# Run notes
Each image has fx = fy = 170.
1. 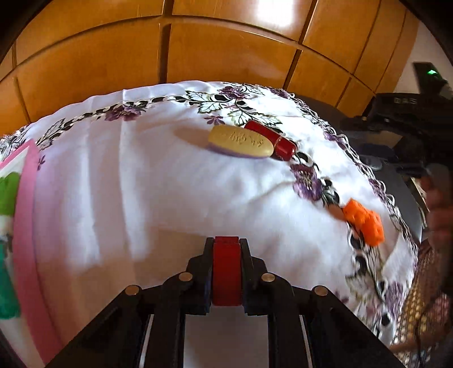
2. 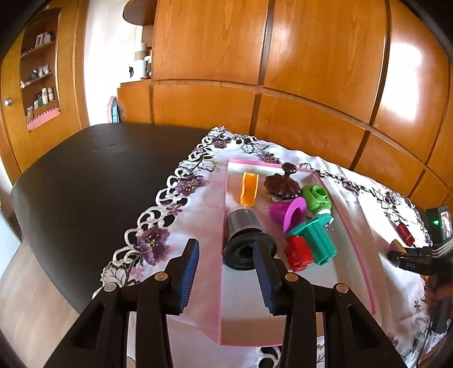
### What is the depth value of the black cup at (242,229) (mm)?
about 183 mm

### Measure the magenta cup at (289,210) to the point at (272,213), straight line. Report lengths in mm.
about 38 mm

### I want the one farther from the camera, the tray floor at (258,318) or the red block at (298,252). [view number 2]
the red block

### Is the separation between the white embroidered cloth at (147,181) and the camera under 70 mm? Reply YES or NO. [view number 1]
NO

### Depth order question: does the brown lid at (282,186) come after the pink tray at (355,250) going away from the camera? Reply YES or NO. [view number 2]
YES

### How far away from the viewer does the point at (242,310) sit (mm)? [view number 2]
about 155 mm

